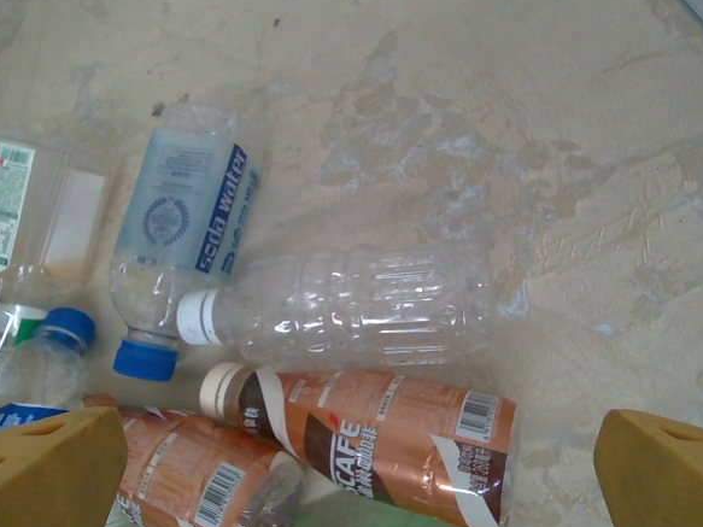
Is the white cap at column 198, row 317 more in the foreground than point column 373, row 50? Yes
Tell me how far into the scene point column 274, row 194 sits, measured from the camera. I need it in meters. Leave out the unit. 0.31
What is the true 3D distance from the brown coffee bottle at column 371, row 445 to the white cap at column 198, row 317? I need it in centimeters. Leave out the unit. 11
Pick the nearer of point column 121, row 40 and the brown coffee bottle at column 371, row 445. brown coffee bottle at column 371, row 445
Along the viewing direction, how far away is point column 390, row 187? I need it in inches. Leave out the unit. 12
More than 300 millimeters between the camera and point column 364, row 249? No
